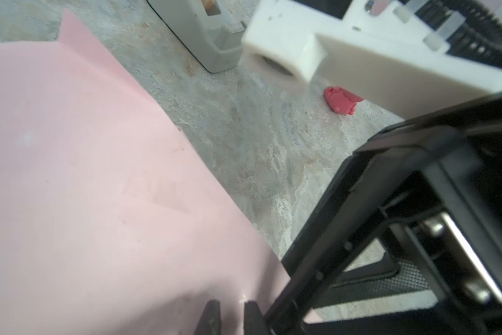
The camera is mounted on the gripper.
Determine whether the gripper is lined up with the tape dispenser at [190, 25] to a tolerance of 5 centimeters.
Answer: no
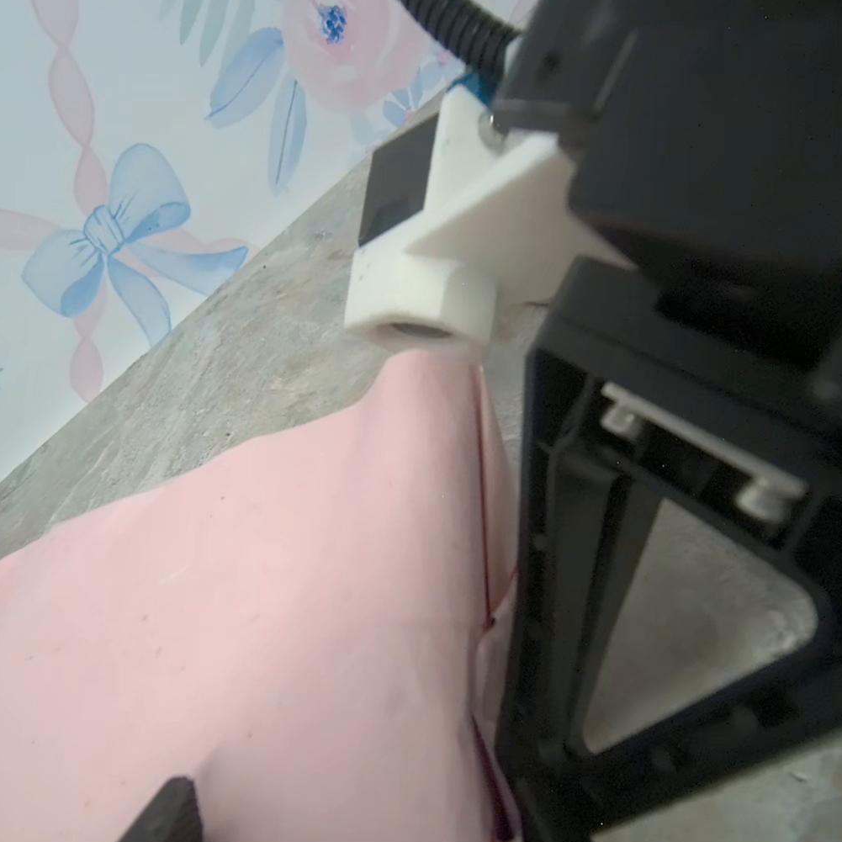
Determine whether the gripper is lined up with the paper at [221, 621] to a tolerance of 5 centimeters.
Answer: yes
